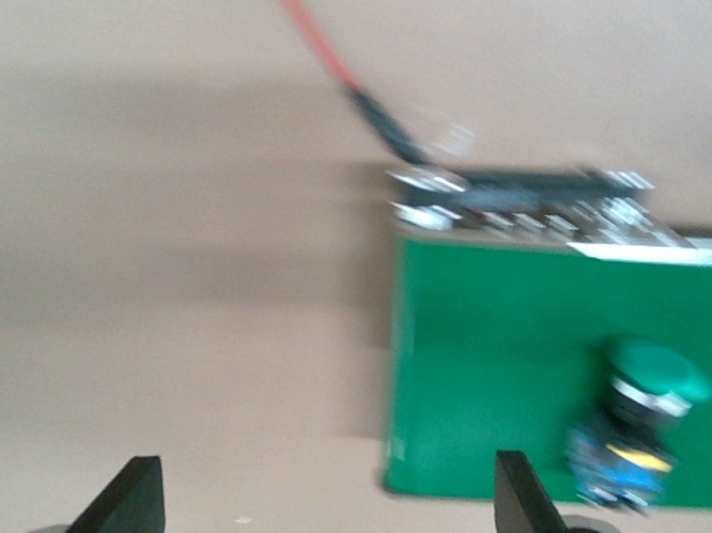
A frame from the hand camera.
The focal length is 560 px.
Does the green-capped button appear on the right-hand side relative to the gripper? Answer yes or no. yes
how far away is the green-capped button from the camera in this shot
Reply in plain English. 26.6 cm or so.
